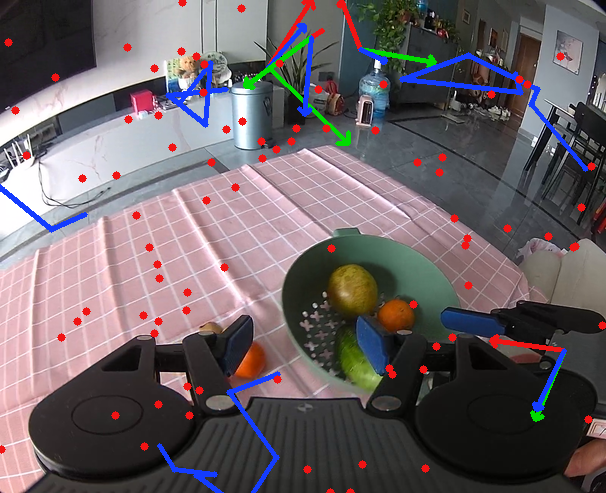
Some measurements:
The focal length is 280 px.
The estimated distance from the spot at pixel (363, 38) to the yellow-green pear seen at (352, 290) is 2.66 metres.
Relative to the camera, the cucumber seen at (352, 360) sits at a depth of 0.22 metres.
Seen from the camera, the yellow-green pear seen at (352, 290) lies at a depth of 0.31 metres.
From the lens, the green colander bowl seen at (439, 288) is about 0.31 metres away.
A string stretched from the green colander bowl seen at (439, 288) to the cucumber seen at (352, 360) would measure 0.15 metres.
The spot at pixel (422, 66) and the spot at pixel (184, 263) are 3.02 metres apart.
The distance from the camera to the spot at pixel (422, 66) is 2.26 metres.
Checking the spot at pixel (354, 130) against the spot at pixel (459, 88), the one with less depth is the spot at pixel (354, 130).
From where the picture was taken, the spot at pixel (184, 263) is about 0.40 metres away.
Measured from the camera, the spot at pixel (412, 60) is 2.12 metres away.
